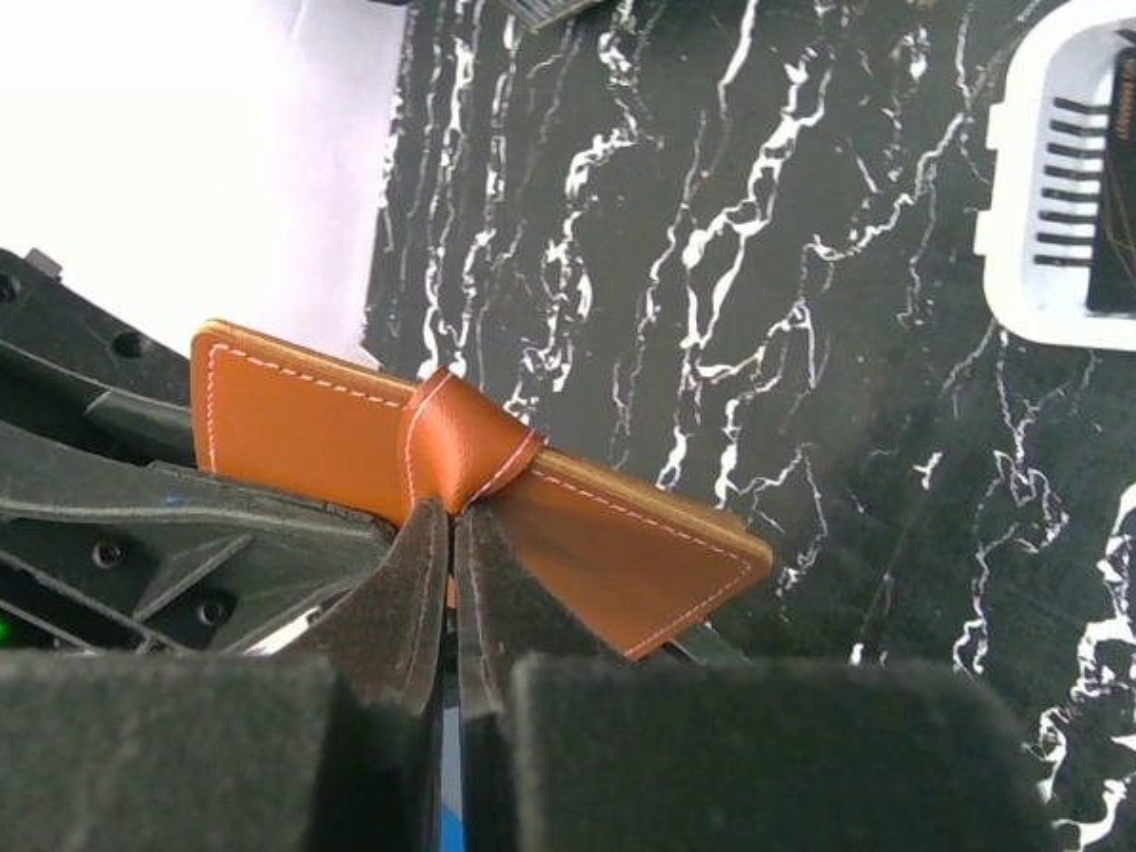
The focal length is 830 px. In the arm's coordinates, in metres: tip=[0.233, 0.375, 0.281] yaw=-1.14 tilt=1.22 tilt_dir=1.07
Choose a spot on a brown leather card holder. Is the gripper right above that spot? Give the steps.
Brown leather card holder: pixel (318, 428)
Going straight down, the gripper lands at: (1086, 443)
Gap right in the picture ≈ -0.012 m
Gap up in the picture ≈ 0.015 m
Picture right, in the arm's axes = (cos(yaw), sin(yaw)) = (cos(-1.14), sin(-1.14)) = (0.418, -0.909)
Picture up, in the arm's axes = (-sin(yaw), cos(yaw)) = (0.909, 0.418)
Move = gap right · picture right + gap up · picture up = -0.012 · (0.418, -0.909) + 0.015 · (0.909, 0.418) = (0.009, 0.017) m
Goal = tip + move = (0.233, 0.375) + (0.009, 0.017) = (0.242, 0.392) m
Distance to move = √(0.009² + 0.017²) = 0.019 m
Lined up (within 0.02 m)? 0.019 < 0.02, so yes
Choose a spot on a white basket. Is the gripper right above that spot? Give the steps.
White basket: pixel (1047, 120)
Going straight down, the gripper lands at: (1086, 443)
Gap right in the picture ≈ 0.001 m
Gap up in the picture ≈ 0.108 m
Picture right, in the arm's axes = (cos(yaw), sin(yaw)) = (cos(-1.14), sin(-1.14)) = (0.418, -0.909)
Picture up, in the arm's axes = (-sin(yaw), cos(yaw)) = (0.909, 0.418)
Move = gap right · picture right + gap up · picture up = 0.001 · (0.418, -0.909) + 0.108 · (0.909, 0.418) = (0.099, 0.044) m
Goal = tip + move = (0.233, 0.375) + (0.099, 0.044) = (0.332, 0.419) m
Distance to move = √(0.099² + 0.044²) = 0.108 m
Lined up (within 0.02 m)? 0.108 ≥ 0.02, so no
